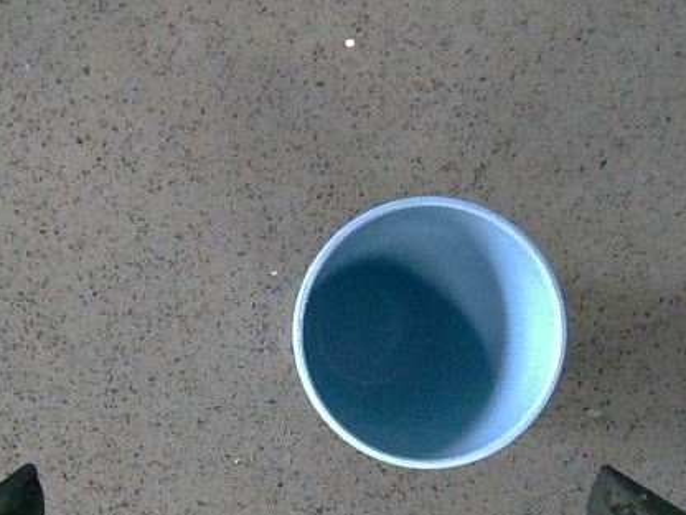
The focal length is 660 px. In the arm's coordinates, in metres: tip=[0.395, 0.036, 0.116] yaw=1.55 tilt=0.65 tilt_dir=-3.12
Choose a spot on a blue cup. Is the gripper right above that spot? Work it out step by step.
Blue cup: pixel (432, 316)
Where the gripper would land: (274, 452)
Error right in the image ~ 0.068 m
Error up in the image ~ 0.060 m
Image right, in the arm's axes = (cos(yaw), sin(yaw)) = (cos(1.55), sin(1.55)) = (0.021, 1.000)
Image up, in the arm's axes = (-sin(yaw), cos(yaw)) = (-1.000, 0.021)
Move = error right * image right + error up * image up = 0.068 * (0.021, 1.000) + 0.060 * (-1.000, 0.021) = (-0.059, 0.069) m
Target = tip + move = (0.395, 0.036) + (-0.059, 0.069) = (0.336, 0.105) m
Length of the move = sqrt((-0.059)**2 + 0.069**2) = 0.091 m
Lined up (within 0.02 m)? 0.091 >= 0.02, so no
